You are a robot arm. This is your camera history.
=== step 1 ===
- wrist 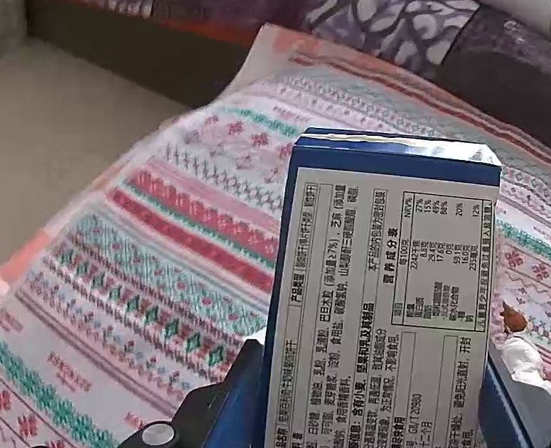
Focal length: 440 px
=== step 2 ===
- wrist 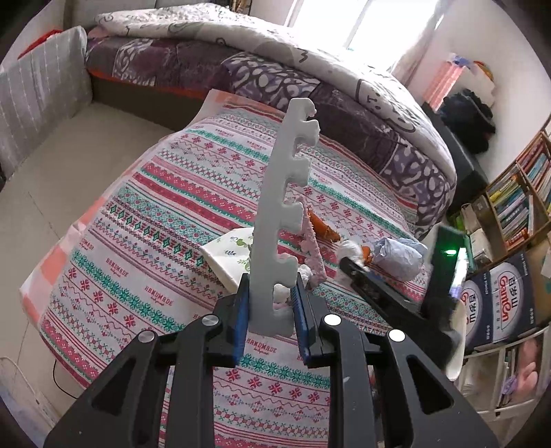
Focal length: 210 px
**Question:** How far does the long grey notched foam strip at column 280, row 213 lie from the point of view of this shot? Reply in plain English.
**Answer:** I'd estimate 4.0 inches.

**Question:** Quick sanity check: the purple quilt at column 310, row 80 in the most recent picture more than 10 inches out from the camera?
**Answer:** yes

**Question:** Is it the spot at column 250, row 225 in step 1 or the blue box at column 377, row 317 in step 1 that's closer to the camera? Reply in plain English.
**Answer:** Closer: the blue box at column 377, row 317 in step 1

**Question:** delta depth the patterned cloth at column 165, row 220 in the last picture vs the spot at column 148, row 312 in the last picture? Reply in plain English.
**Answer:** It's 2.3 inches farther away.

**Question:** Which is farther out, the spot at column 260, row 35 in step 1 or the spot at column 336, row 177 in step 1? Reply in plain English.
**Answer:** My answer is the spot at column 260, row 35 in step 1.

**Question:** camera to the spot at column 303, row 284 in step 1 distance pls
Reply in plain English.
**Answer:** Somewhere near 4.2 inches.

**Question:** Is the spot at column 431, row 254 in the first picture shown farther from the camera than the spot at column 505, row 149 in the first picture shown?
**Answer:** no

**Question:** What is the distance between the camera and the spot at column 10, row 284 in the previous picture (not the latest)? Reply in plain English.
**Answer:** 11.6 inches from the camera.

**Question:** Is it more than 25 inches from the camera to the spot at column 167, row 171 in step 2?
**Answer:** no

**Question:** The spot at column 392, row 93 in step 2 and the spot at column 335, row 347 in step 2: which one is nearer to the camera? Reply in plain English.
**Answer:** The spot at column 335, row 347 in step 2 is closer.

